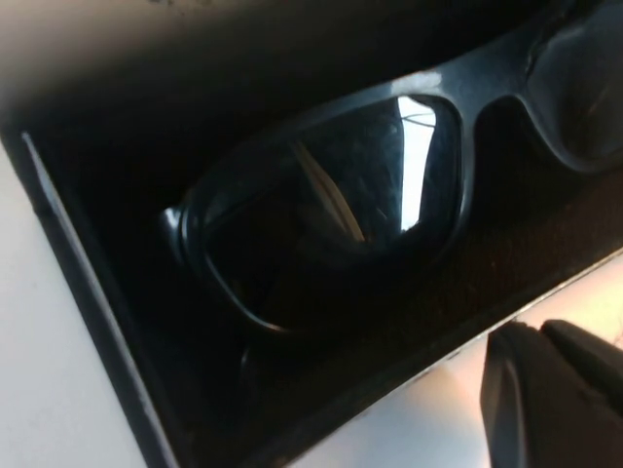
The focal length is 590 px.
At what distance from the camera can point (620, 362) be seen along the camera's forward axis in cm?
9.3

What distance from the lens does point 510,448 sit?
9.7 centimetres

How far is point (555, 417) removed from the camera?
78mm

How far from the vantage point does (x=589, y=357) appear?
3.74 inches

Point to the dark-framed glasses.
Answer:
[321,224]

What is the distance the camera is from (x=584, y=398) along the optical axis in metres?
0.083

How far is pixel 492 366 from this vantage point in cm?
11.0

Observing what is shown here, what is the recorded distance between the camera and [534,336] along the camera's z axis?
10.4 cm

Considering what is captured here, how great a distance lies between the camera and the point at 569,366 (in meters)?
0.093

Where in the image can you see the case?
(89, 293)
